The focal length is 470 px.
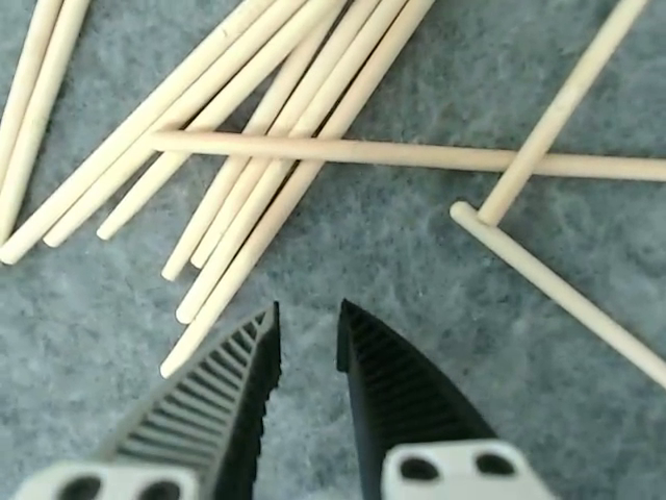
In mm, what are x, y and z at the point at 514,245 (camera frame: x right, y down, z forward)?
(49, -2, 127)

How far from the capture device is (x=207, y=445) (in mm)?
82

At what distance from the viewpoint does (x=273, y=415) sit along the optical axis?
0.14 metres

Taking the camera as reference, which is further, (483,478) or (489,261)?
(489,261)

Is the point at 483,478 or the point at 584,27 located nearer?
the point at 483,478

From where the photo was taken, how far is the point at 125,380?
0.474 feet

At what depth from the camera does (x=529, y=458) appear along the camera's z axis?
0.454ft

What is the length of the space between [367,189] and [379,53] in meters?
0.04

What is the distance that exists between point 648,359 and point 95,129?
0.551 feet

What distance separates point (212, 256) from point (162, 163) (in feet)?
0.10

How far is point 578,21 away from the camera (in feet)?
0.39

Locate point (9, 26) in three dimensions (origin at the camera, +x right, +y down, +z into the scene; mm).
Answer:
(-92, -65, 133)

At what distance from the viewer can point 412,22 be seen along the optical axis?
12.2cm

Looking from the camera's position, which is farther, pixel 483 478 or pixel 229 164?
pixel 229 164

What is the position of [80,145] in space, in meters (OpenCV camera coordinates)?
(-0.072, -0.031, 0.135)

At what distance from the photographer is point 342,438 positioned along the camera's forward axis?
142mm

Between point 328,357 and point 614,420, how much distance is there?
8.4 centimetres

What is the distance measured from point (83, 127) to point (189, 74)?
37mm

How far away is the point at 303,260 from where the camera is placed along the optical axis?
0.14 meters

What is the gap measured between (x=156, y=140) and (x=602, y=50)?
0.12 metres

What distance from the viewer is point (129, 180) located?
133 millimetres
